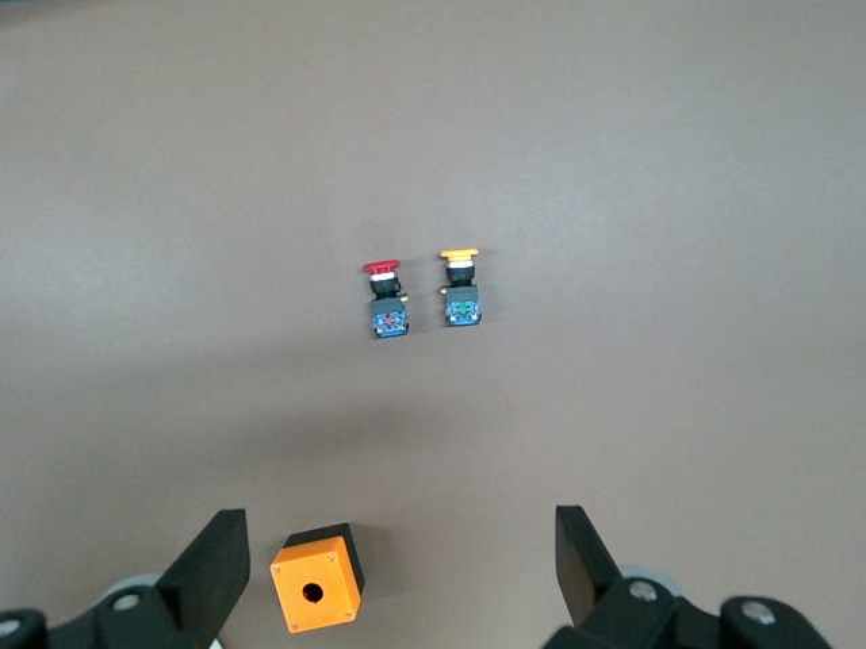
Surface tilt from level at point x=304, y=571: 2°
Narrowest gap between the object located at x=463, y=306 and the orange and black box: 25.2 cm
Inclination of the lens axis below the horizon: 83°
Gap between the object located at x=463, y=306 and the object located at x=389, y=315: 3.6 cm
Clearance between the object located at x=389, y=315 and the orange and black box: 21.6 cm
